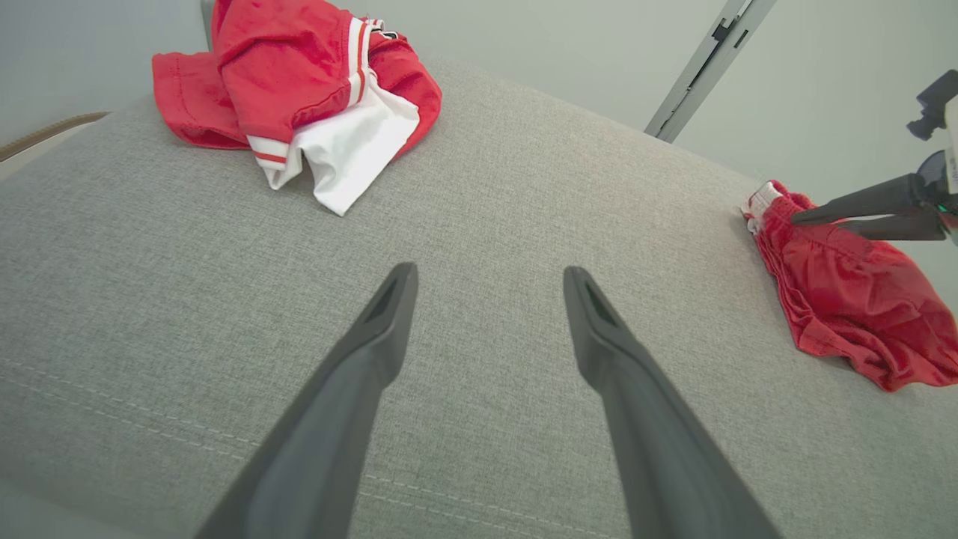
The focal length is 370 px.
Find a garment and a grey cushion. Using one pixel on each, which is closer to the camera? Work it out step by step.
Garment: at (310, 87), depth ≈ 24.1 cm
Grey cushion: at (188, 281), depth ≈ 18.1 cm
Comparison: 18.1 < 24.1
Closer to the camera: grey cushion
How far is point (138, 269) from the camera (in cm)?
17.8
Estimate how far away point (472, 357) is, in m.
0.200
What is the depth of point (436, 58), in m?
0.445
